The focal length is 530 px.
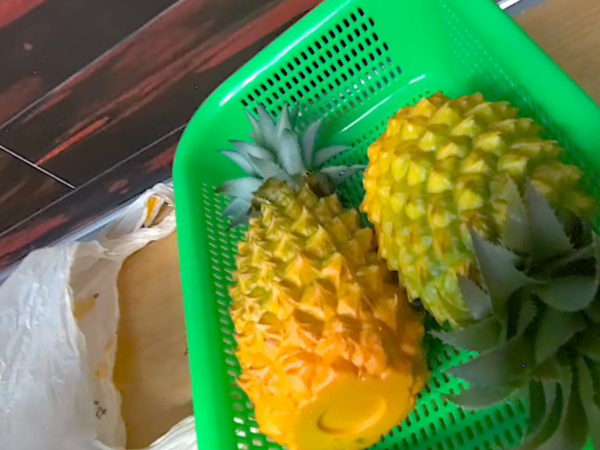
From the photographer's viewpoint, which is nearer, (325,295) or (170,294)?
(325,295)

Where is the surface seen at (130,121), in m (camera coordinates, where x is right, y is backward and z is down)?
(-0.179, -0.574, -0.104)

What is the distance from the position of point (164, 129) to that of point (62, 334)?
236 mm

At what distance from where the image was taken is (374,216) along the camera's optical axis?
0.991ft

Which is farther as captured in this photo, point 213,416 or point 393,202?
point 213,416

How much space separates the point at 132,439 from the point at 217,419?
20.4 cm

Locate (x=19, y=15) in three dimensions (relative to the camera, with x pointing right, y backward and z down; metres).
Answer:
(-0.243, -0.472, -0.170)

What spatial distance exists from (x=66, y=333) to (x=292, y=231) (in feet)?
0.787

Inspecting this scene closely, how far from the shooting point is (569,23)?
400 mm

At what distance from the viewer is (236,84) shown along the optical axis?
440 mm

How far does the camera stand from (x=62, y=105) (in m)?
0.555

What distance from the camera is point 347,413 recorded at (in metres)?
0.283

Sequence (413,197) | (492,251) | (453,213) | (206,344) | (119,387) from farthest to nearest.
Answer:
(119,387)
(206,344)
(413,197)
(453,213)
(492,251)

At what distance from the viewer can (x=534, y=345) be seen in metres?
0.177

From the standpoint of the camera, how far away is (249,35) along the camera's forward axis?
495 millimetres

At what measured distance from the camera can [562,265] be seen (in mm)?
185

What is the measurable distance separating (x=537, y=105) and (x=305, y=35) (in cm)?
20.8

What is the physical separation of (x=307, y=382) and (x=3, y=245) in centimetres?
63.3

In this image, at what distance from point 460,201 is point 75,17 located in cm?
39.7

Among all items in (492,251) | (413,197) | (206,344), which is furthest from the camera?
(206,344)

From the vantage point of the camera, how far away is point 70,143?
1.953 feet

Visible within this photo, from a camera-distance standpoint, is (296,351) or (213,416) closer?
(296,351)

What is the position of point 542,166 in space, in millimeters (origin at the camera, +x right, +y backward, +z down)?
(111, -233, -25)
